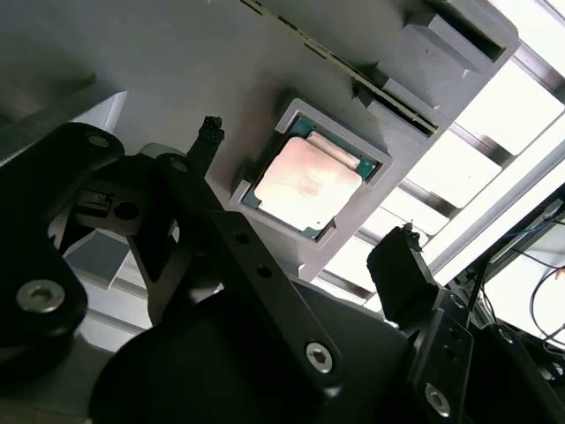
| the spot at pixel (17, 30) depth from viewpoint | 15.1 centimeters |
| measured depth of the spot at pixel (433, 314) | 9.8 centimeters |
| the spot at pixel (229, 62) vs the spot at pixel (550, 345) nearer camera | the spot at pixel (229, 62) |
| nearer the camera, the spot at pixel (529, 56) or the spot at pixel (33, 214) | the spot at pixel (33, 214) |
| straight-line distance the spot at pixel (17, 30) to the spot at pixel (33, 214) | 13.3 centimeters |
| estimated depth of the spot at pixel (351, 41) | 15.1 centimeters |
